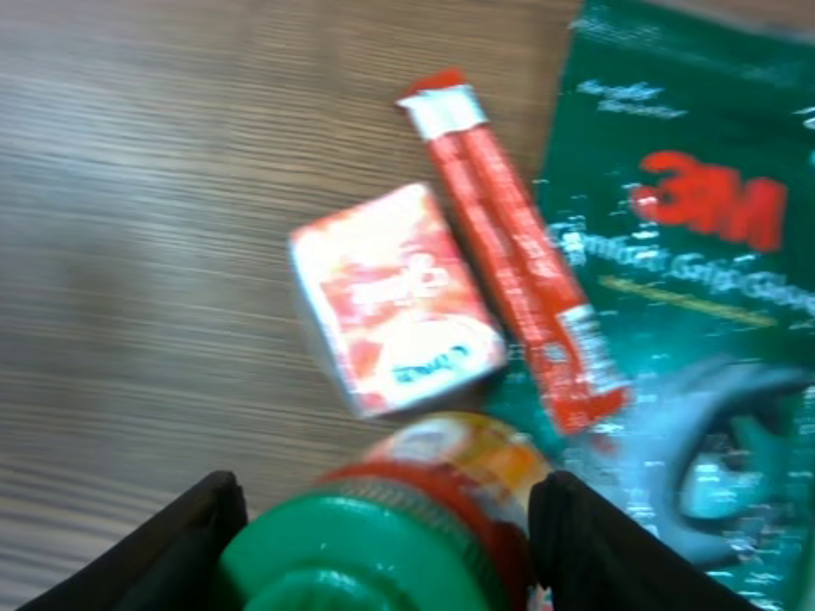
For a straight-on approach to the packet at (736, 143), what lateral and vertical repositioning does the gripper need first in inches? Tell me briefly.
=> The move is 5.4 in right and 1.4 in up.
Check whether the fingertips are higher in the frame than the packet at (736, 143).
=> No.
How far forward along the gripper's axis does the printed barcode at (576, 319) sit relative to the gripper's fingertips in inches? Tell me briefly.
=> Approximately 4.2 in.
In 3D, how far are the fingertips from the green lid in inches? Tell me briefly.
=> That's about 1.0 in.
